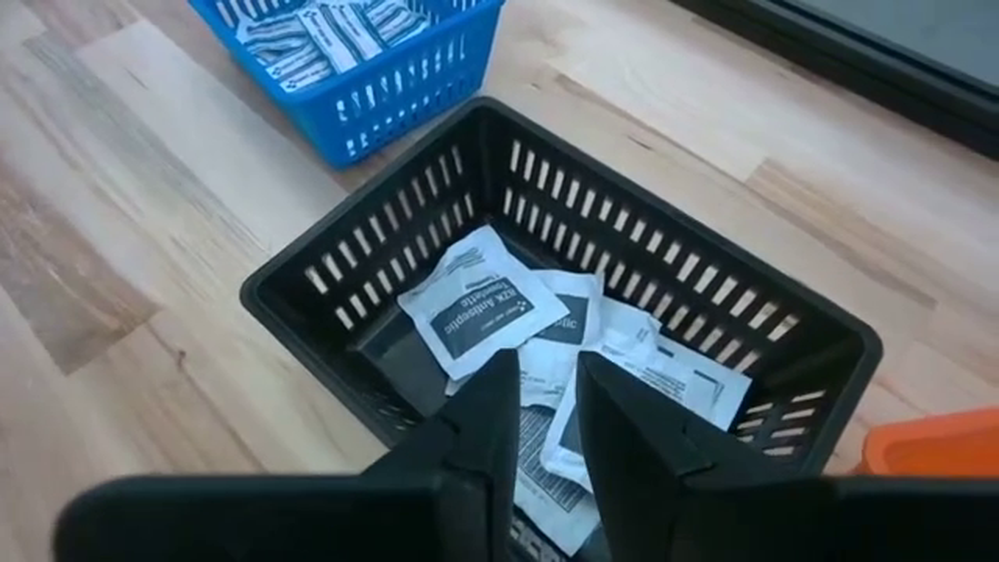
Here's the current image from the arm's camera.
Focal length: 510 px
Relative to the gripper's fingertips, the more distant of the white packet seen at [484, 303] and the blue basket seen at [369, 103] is the blue basket.
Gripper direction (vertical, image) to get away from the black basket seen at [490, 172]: down.
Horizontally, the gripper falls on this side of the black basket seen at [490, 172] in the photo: right
